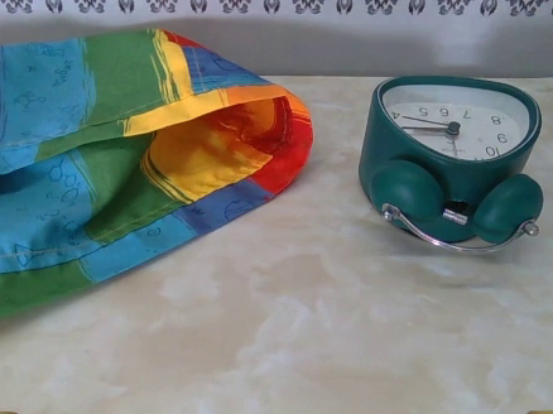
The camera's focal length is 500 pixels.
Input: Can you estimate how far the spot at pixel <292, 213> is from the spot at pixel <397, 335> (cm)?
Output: 9.4 cm
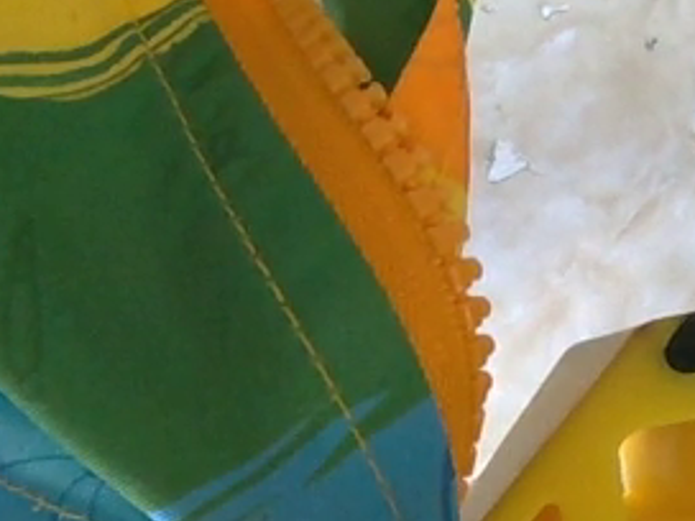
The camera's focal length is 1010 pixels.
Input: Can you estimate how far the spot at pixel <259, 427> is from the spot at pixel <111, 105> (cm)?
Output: 2.9 cm
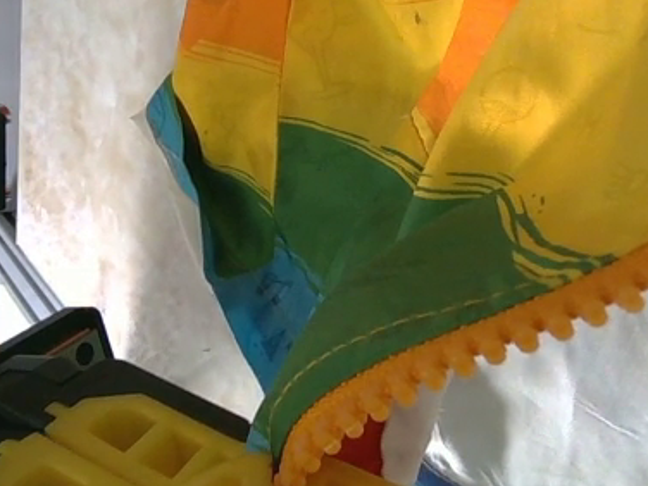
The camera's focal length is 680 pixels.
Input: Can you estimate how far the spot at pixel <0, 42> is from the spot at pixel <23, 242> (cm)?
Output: 17.9 cm
